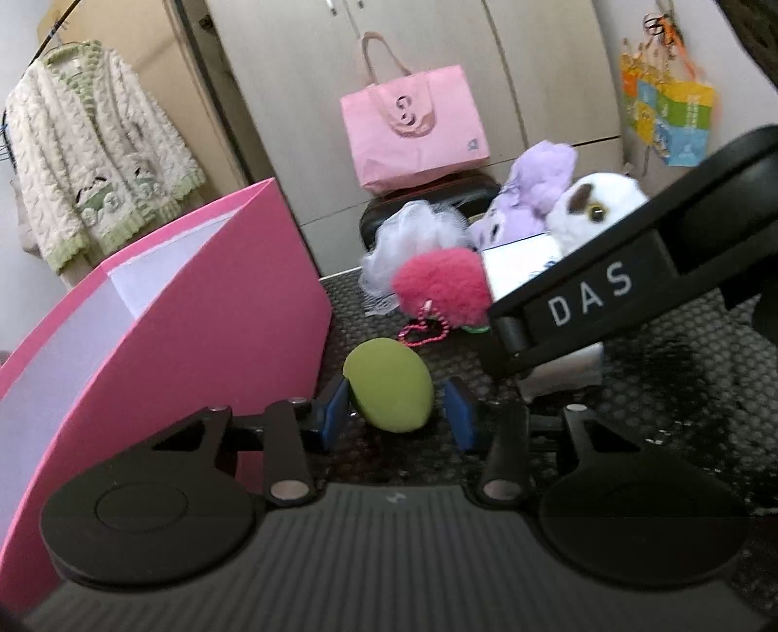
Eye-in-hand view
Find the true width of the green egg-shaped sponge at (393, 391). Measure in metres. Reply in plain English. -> To grasp the green egg-shaped sponge at (393, 391), the gripper must open about 0.033 metres.
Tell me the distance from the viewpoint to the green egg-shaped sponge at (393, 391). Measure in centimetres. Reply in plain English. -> The green egg-shaped sponge at (393, 391) is at a depth of 14.4 centimetres.
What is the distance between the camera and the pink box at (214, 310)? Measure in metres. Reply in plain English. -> The pink box at (214, 310) sits 0.132 metres from the camera.
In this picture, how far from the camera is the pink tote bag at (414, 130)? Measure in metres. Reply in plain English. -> The pink tote bag at (414, 130) sits 0.780 metres from the camera.
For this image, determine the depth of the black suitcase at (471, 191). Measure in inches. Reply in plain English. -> Looking through the camera, the black suitcase at (471, 191) is about 30.9 inches away.
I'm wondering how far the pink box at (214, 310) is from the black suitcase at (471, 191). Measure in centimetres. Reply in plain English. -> As the crow flies, the black suitcase at (471, 191) to the pink box at (214, 310) is 74.1 centimetres.
